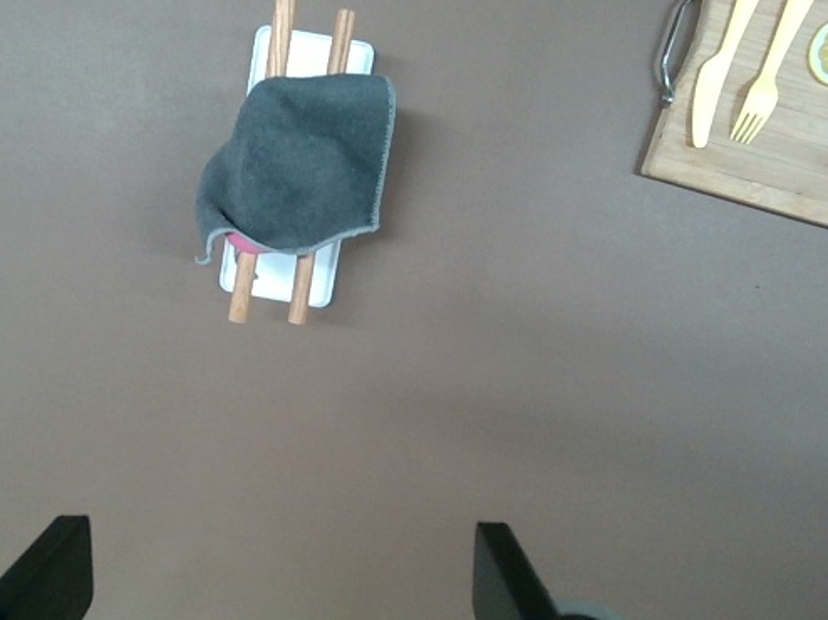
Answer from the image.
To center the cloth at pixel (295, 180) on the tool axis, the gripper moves 1 centimeter left and 13 centimeters up.
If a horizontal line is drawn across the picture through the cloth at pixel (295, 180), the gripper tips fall below it.
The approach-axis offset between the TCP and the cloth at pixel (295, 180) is 33 centimeters.
